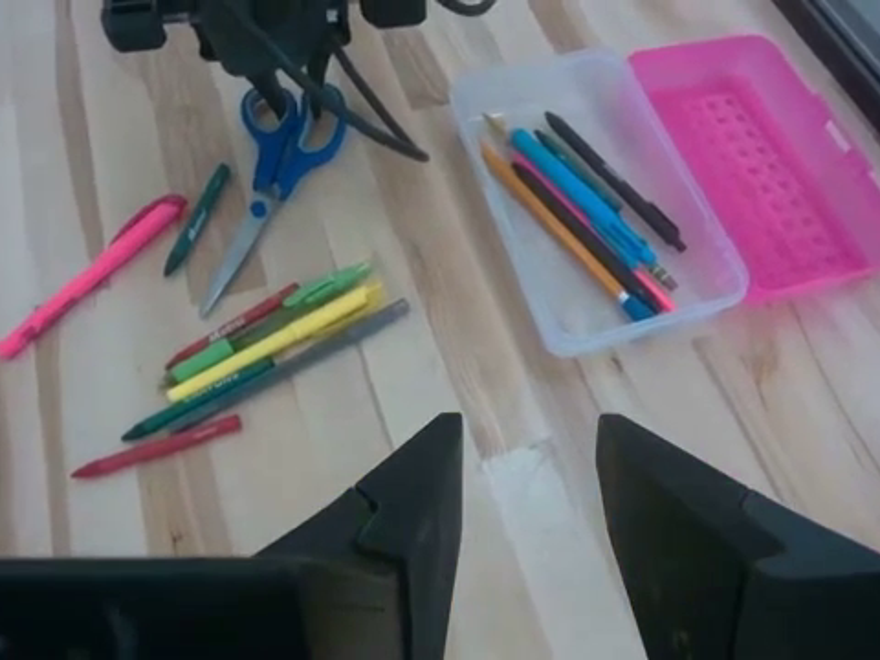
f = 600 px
<question>Which way must the black pen at (646,209) move to reach the blue-handled scissors at (292,158), left or right?</question>
<answer>left</answer>
<question>Does 0.22m of forward motion undershoot the blue-handled scissors at (292,158), in terms of where the gripper's fingertips end up? Yes or no?</question>
<answer>yes</answer>
<question>Would the fingertips overshoot the black pen at (646,209) if the gripper advanced 0.4m? Yes or no?</question>
<answer>yes</answer>
